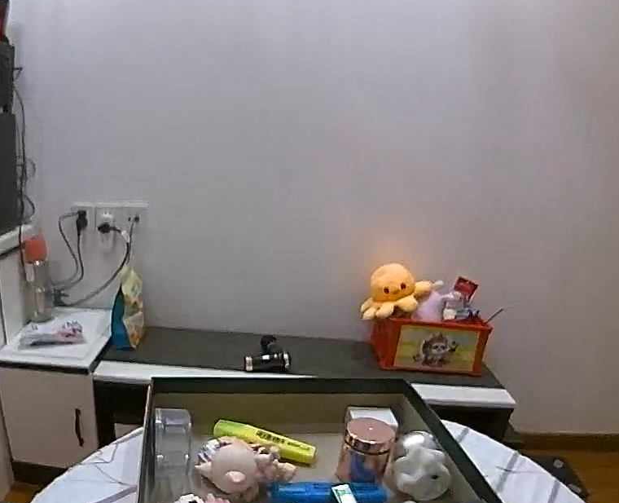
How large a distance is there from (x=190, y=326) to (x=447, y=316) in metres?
0.797

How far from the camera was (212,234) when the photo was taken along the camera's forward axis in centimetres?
149.6

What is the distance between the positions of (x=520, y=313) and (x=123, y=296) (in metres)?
1.295

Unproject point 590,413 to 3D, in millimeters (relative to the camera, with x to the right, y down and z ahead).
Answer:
(1178, 586, 1758)

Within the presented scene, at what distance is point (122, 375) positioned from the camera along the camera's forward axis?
1.187m

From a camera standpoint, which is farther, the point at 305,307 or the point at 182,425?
the point at 305,307

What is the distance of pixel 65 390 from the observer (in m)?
1.157

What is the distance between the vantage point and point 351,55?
4.676 feet

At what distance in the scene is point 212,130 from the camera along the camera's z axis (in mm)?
1433

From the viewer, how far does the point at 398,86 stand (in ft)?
4.777

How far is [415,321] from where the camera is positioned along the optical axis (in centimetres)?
137.4

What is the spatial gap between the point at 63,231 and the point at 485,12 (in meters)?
1.508

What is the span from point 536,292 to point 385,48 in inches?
36.75

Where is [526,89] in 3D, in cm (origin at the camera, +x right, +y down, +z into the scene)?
(71.4, -55.6, 148.6)

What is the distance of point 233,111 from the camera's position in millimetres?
1428

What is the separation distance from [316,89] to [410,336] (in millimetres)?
757

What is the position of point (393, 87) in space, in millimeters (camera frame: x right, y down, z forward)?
(261, -500, 1455)

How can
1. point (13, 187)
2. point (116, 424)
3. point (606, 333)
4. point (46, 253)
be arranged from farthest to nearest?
point (606, 333) > point (46, 253) > point (13, 187) > point (116, 424)

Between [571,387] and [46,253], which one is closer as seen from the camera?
[46,253]

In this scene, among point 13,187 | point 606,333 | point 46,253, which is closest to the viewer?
point 13,187

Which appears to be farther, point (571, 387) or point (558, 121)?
point (571, 387)

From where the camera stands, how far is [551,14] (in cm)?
143.8

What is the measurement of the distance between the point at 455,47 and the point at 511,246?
0.659 m
